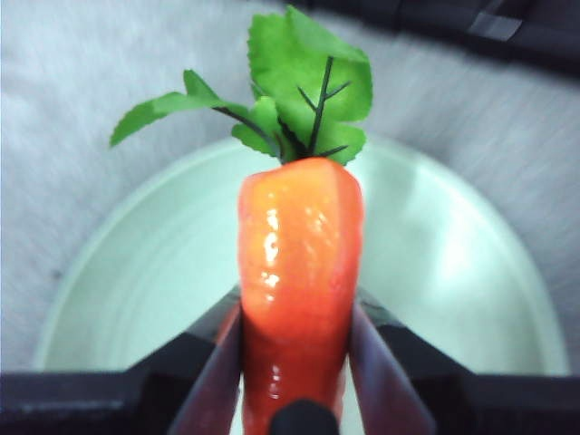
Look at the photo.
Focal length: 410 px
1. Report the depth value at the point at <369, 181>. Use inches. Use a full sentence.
Looking through the camera, the point at <369, 181> is about 8.5 inches away.
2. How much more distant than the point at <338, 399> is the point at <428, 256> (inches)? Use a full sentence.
The range offset of the point at <428, 256> beyond the point at <338, 399> is 3.0 inches.
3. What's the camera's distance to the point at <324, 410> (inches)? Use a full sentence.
From the viewpoint of this photo, the point at <324, 410> is 3.4 inches away.
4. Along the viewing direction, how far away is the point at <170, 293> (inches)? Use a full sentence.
The picture puts the point at <170, 293> at a depth of 8.3 inches.
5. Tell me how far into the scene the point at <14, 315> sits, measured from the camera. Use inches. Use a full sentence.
From where the picture was taken, the point at <14, 315> is about 8.8 inches away.
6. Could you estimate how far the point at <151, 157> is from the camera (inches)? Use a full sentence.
The distance between the lens and the point at <151, 157> is 10.2 inches.
